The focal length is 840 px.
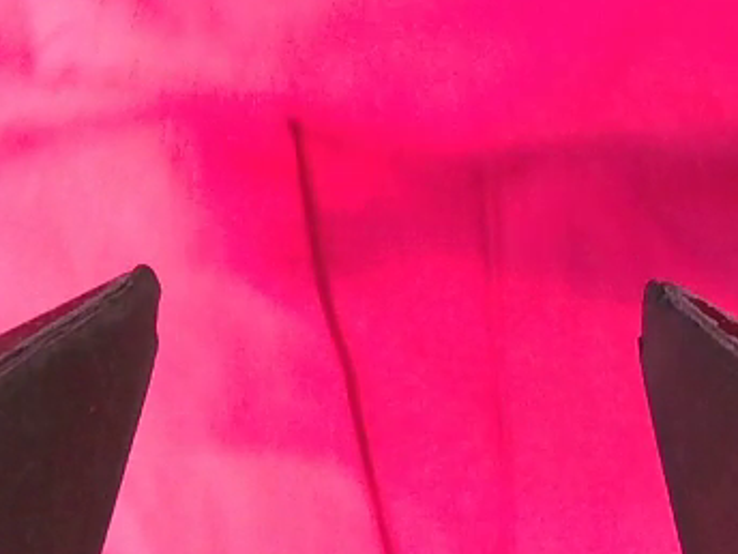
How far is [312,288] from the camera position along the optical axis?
0.651 ft

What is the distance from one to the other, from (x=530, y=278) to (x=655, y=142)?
0.042 meters

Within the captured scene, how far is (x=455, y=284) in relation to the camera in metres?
0.196

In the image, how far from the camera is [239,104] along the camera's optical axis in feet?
0.592

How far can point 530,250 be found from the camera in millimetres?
193

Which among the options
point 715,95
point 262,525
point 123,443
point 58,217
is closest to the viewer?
point 123,443

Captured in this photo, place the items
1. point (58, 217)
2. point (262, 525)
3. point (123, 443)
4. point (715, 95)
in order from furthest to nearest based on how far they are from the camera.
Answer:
point (262, 525) > point (58, 217) > point (715, 95) > point (123, 443)

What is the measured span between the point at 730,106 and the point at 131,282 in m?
0.128

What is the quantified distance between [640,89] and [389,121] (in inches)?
2.15

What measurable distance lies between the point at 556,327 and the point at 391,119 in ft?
0.208

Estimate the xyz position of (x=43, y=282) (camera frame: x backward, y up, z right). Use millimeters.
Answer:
(-201, -1, -75)

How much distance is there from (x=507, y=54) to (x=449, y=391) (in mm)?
81

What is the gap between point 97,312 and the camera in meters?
0.128

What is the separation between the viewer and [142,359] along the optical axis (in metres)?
0.148

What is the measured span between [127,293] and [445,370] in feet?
0.286

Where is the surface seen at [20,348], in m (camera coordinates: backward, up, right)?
(-0.111, -0.009, -0.044)

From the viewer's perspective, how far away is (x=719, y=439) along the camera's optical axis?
108 millimetres

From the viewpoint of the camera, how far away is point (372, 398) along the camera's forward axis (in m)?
0.206

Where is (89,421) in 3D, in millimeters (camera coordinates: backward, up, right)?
(-126, -21, -40)

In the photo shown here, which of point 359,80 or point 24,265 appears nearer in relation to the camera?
point 359,80

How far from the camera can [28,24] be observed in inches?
7.05

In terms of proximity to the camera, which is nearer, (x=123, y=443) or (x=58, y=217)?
(x=123, y=443)

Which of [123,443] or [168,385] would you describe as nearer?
[123,443]
